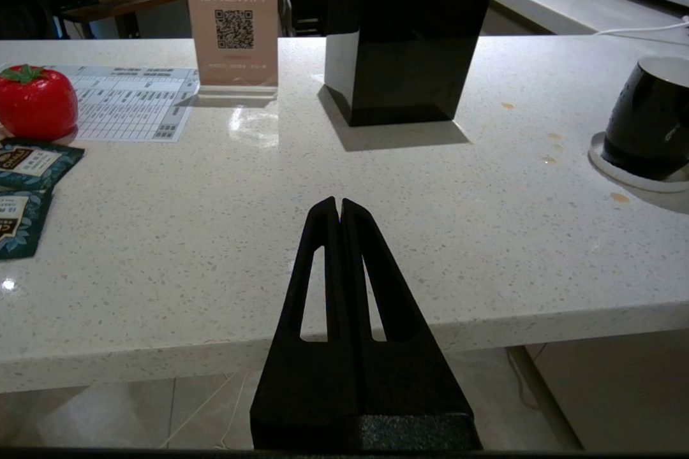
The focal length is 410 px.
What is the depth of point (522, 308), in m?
0.291
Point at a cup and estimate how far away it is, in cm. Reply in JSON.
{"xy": [656, 115], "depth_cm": 37.5}
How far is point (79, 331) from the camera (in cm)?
27.1
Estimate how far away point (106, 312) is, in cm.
28.2
